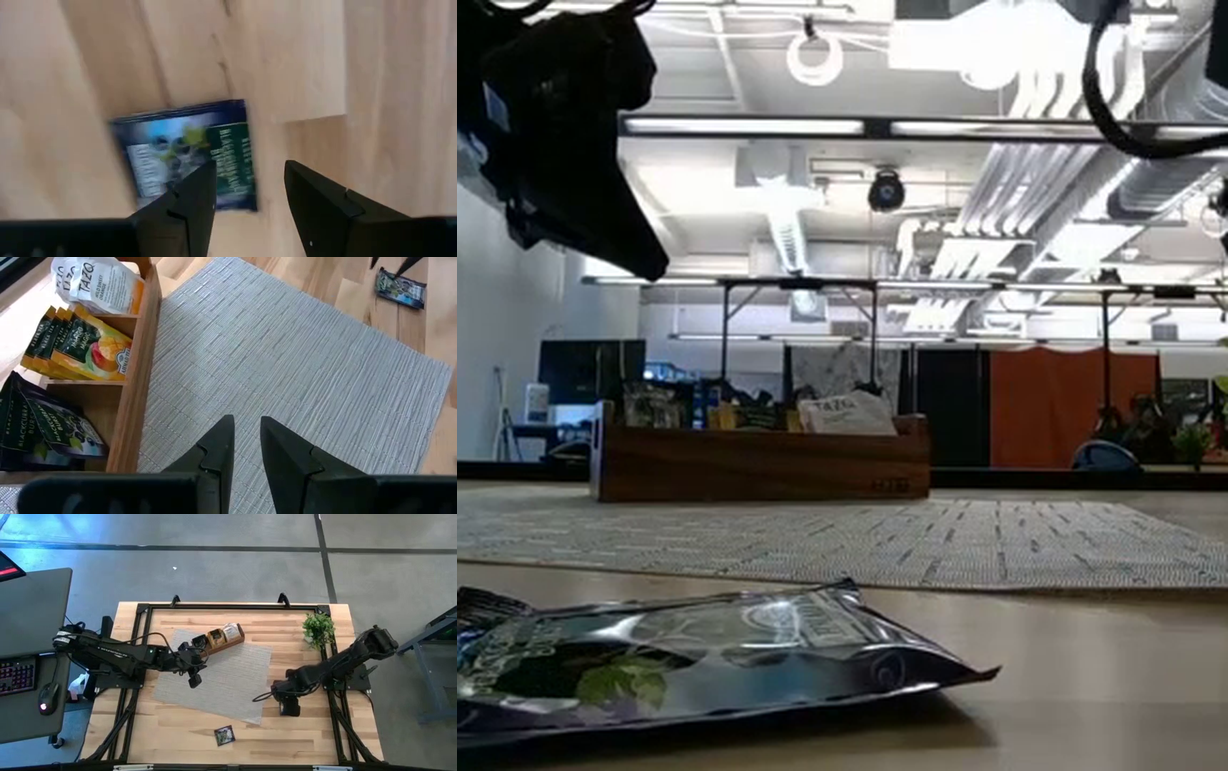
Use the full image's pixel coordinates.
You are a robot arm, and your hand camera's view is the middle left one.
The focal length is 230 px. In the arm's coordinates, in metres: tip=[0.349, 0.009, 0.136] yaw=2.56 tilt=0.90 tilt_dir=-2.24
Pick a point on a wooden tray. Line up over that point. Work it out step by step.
Wooden tray: at (139, 364)
Where the gripper would land: (227, 478)
Error right in the image ≈ -0.092 m
Error up in the image ≈ 0.098 m
Image right, in the arm's axes = (cos(yaw), sin(yaw)) = (cos(2.56), sin(2.56)) = (-0.836, 0.549)
Image up, in the arm's axes = (-sin(yaw), cos(yaw)) = (-0.549, -0.836)
Move = error right * image right + error up * image up = -0.092 * (-0.836, 0.549) + 0.098 * (-0.549, -0.836) = (0.023, -0.132) m
Goal = tip + move = (0.349, 0.009) + (0.023, -0.132) = (0.372, -0.123) m
Length of the move = sqrt(0.023^2 + (-0.132)^2) = 0.134 m
Lined up already (within 0.02 m)? 0.134 >= 0.02, so no
